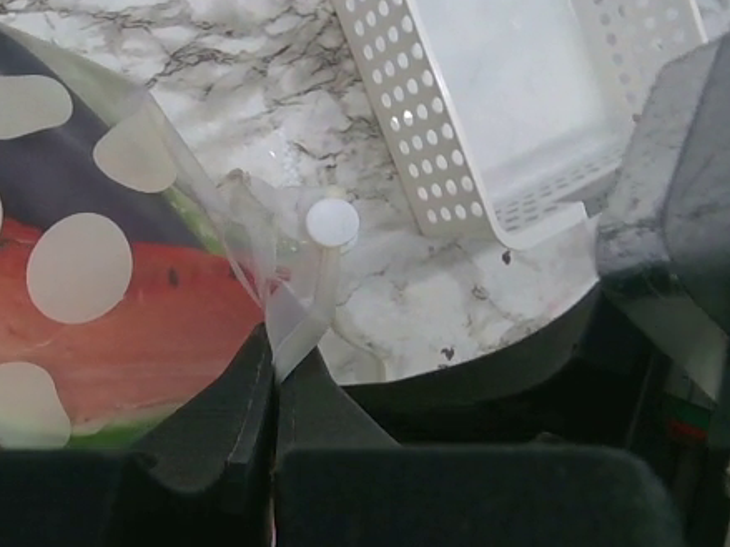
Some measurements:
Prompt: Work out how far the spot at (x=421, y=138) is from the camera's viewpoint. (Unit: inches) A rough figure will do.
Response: Roughly 15 inches from the viewpoint.

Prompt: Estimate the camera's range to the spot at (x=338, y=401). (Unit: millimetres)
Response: It's roughly 98 millimetres from the lens.

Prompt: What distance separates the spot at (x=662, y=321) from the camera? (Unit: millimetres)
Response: 73 millimetres.

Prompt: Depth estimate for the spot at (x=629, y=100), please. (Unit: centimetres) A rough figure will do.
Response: 48 centimetres from the camera.

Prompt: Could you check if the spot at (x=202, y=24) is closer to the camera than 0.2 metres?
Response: no

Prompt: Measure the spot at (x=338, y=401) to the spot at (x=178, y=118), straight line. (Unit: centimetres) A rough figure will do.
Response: They're about 29 centimetres apart.

